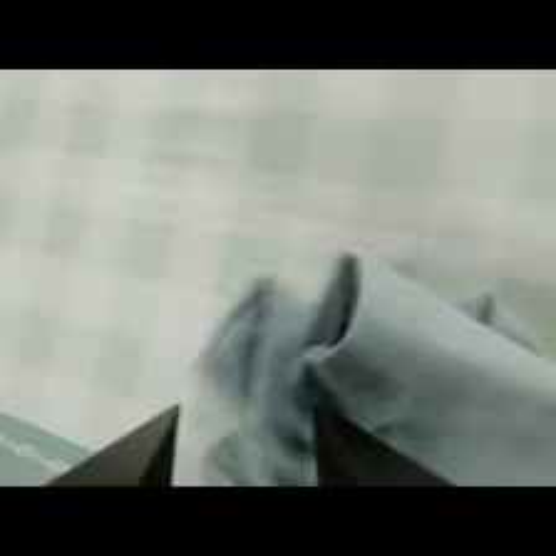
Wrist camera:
Judging by eye, the surface at (328, 135) is 0.32 meters from the camera.
Judging by eye, the surface at (472, 274) is 0.27 meters from the camera.
The distance from the camera to the surface at (482, 259) is 0.27 meters.
In the real scene, the surface at (276, 286) and the surface at (482, 259) are separated by 0.11 meters, point to point.
As for the surface at (276, 286) and the surface at (85, 294), the farther away is the surface at (85, 294).
In camera coordinates, the surface at (135, 251) has a depth of 0.37 meters.
The surface at (150, 403) has a depth from the camera of 0.35 meters.
